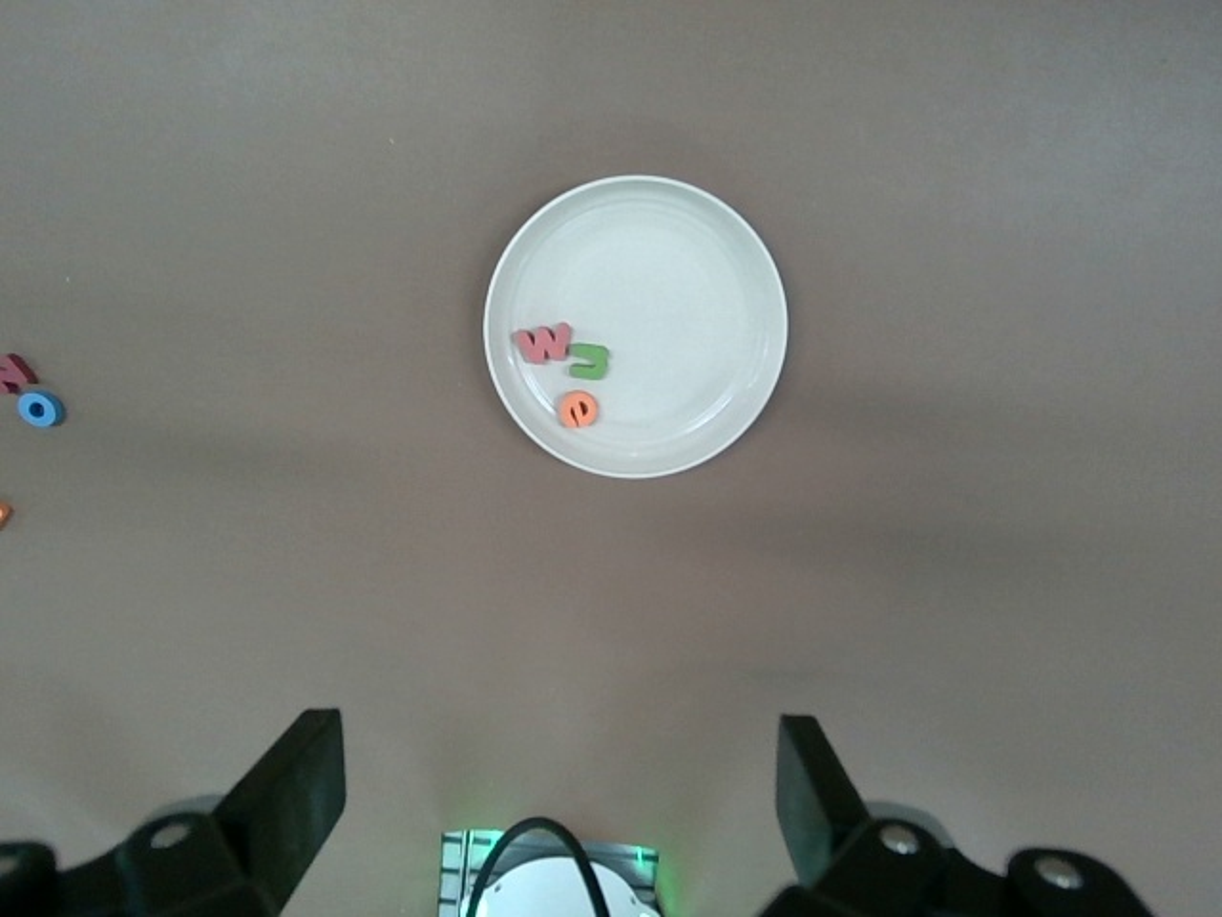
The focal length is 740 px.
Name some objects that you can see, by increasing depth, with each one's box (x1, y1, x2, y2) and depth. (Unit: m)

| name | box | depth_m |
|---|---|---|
| white plate | [485, 176, 787, 478] | 0.497 |
| orange letter | [558, 392, 600, 428] | 0.515 |
| blue letter O | [17, 390, 65, 428] | 0.517 |

